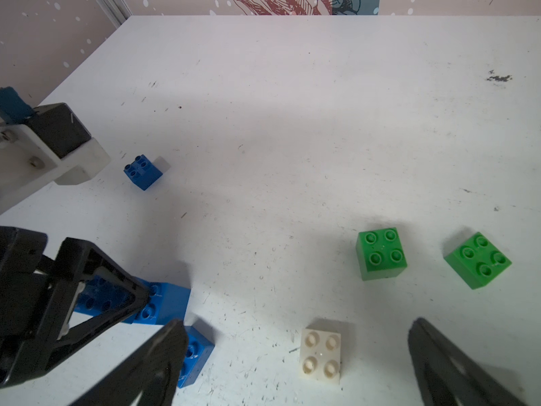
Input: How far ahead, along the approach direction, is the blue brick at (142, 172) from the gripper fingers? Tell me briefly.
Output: Something like 214 mm.
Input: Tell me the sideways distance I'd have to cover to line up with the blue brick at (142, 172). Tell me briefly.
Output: 203 mm to the left to line up with the blue brick at (142, 172).
